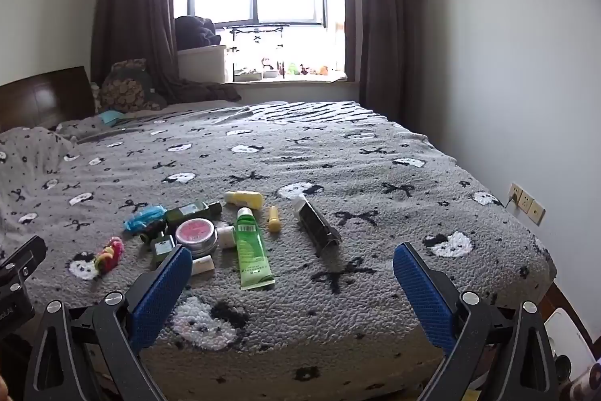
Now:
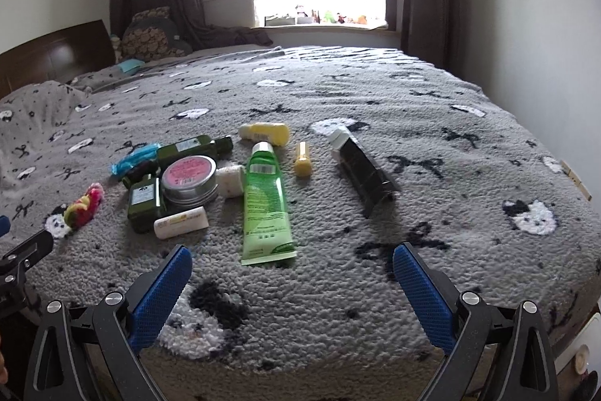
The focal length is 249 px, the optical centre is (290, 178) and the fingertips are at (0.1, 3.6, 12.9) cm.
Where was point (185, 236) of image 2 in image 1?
[199, 275]
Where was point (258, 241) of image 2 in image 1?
[250, 275]
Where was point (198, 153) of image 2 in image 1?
[198, 216]
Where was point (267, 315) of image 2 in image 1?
[261, 317]
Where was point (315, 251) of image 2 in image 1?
[286, 279]
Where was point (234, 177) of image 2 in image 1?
[229, 235]
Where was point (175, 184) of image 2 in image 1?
[187, 240]
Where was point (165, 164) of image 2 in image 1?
[174, 224]
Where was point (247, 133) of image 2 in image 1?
[231, 199]
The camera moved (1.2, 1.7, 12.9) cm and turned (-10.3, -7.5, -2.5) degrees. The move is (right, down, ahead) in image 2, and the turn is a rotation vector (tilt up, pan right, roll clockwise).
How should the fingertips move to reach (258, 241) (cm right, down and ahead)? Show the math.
Match in image 1: (250, 275)
Lens distortion: too large to triangulate
Estimated depth ~ 20.4 cm
Right of the camera ~ -2.7 cm
Down from the camera ~ 5.3 cm
Offset = (right, down, depth) - fingertips = (-2.7, 5.3, 20.4) - (0.1, 3.6, 12.9) = (-2.8, 1.7, 7.5) cm
Would closing now pinch that exact spot? no
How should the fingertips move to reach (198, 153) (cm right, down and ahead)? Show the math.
Match in image 1: (198, 216)
Lens distortion: too large to triangulate
Estimated depth ~ 30.8 cm
Right of the camera ~ -12.0 cm
Down from the camera ~ -3.2 cm
Offset = (right, down, depth) - fingertips = (-12.0, -3.2, 30.8) - (0.1, 3.6, 12.9) = (-12.1, -6.8, 17.9) cm
Would closing now pinch that exact spot? no
